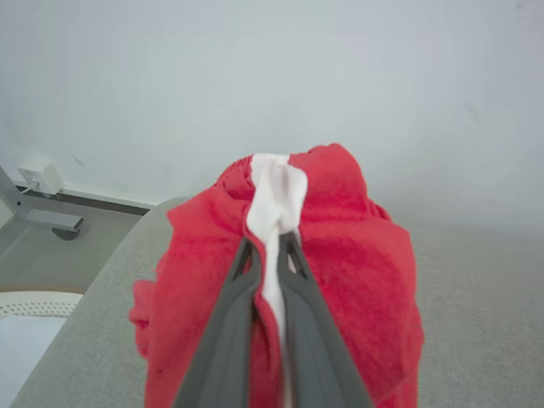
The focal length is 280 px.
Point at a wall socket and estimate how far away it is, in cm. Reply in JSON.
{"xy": [39, 171], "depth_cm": 73.5}
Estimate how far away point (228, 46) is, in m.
0.46
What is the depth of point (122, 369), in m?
0.24
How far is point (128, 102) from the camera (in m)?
0.57
